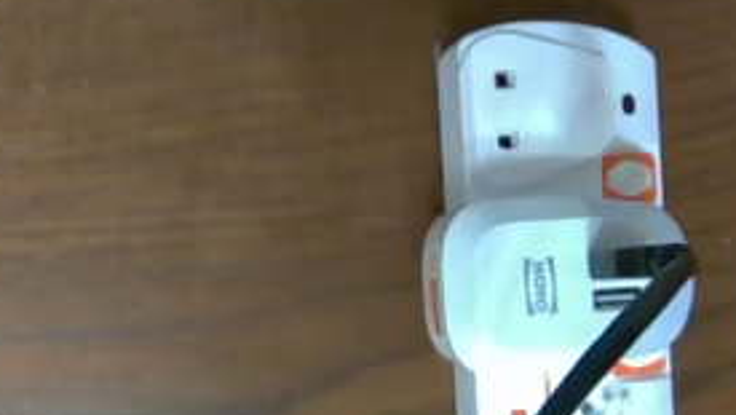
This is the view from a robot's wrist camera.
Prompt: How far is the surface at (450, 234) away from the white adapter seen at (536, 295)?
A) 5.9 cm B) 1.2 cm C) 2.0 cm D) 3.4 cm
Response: D

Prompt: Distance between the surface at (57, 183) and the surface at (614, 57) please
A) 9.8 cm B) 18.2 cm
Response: B

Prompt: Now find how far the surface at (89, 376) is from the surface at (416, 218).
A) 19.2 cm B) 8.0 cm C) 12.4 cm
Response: C

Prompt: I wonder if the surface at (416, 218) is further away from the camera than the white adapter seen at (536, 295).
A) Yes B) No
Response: A

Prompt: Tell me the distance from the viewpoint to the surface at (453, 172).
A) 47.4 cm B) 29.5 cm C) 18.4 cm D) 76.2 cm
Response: B

